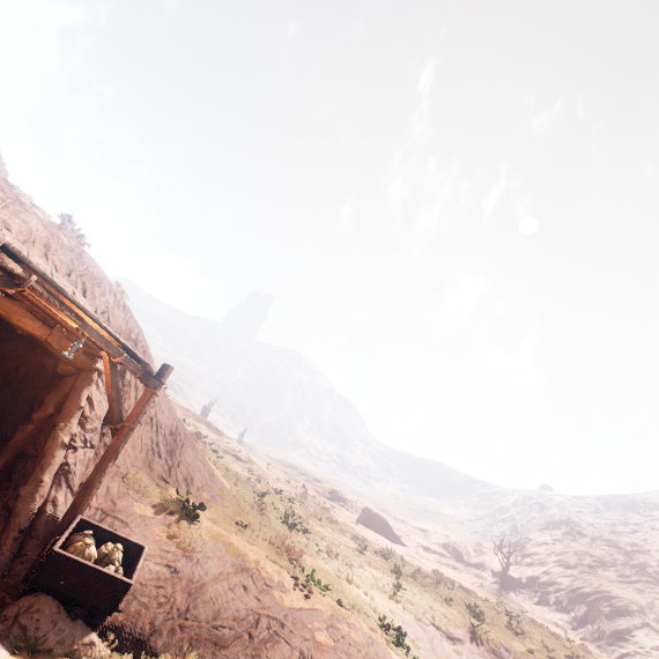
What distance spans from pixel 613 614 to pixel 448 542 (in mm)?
23489

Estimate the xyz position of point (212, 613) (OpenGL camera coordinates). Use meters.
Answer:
(-2.33, -5.64, -7.34)

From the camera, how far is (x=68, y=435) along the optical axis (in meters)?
8.61

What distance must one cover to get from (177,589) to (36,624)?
97.1 inches

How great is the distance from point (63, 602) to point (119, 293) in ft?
32.6

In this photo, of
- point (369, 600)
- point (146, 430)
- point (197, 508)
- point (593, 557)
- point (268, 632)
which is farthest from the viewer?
point (593, 557)

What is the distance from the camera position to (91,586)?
6506 millimetres

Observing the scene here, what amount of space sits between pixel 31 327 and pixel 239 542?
7.58m

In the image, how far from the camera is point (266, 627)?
743 centimetres

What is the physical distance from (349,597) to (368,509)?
4088 cm

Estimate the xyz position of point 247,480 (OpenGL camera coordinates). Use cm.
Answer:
(-623, -1156, -2831)

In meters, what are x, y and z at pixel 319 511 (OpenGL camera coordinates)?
(-0.98, -18.22, -36.92)

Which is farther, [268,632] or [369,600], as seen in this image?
[369,600]

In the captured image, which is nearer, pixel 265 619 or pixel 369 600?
pixel 265 619

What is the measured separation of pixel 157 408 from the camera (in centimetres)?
1269

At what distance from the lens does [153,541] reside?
865 centimetres

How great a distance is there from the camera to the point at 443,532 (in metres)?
64.8

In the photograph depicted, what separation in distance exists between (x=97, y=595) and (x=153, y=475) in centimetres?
484

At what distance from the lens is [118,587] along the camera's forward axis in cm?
660

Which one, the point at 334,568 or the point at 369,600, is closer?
the point at 369,600

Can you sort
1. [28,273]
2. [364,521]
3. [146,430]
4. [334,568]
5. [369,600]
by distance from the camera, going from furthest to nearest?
1. [364,521]
2. [334,568]
3. [369,600]
4. [146,430]
5. [28,273]

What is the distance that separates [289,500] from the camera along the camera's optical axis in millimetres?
31303

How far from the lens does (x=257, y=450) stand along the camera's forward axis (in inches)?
2958
